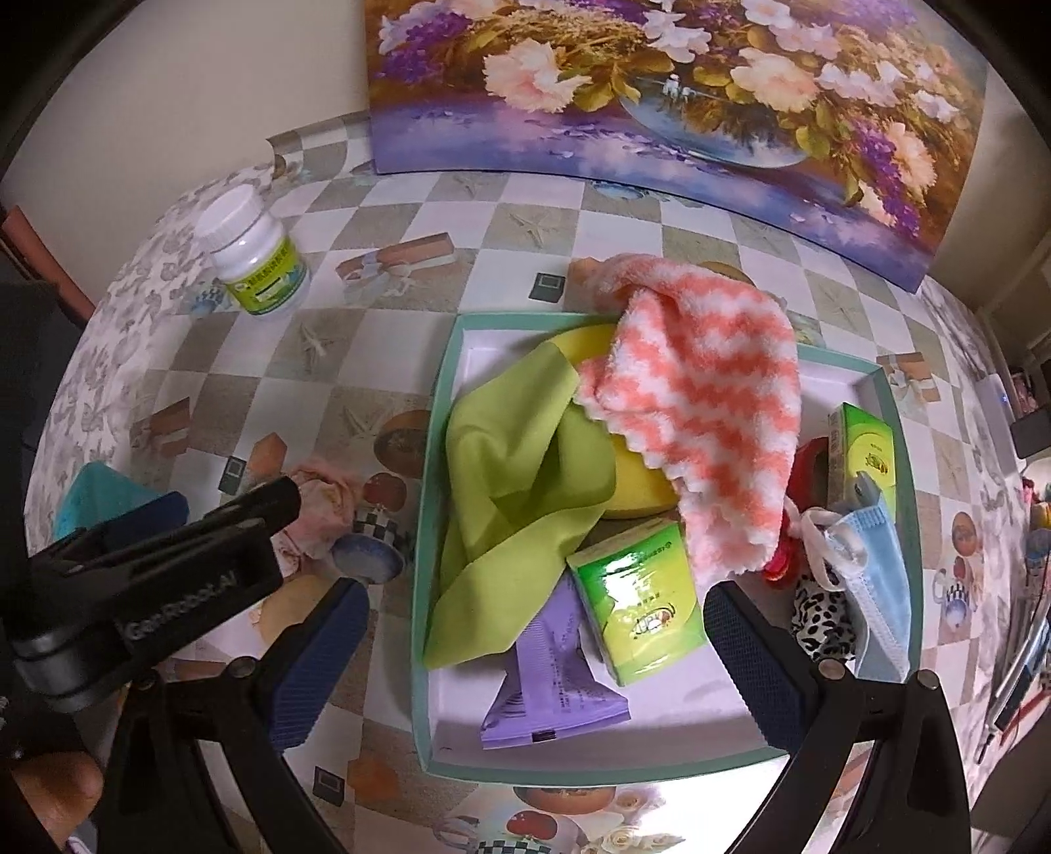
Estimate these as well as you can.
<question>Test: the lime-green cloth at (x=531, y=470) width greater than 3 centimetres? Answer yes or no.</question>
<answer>yes</answer>
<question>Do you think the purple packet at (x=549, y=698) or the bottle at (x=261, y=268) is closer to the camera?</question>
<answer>the purple packet</answer>
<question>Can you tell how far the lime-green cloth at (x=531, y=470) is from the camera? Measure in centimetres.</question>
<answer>18 centimetres</answer>
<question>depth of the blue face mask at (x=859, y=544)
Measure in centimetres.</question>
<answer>13 centimetres</answer>
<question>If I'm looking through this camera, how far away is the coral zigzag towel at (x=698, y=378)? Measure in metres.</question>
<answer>0.17 metres</answer>
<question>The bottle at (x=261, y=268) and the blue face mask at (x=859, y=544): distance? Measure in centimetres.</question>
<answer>37 centimetres</answer>
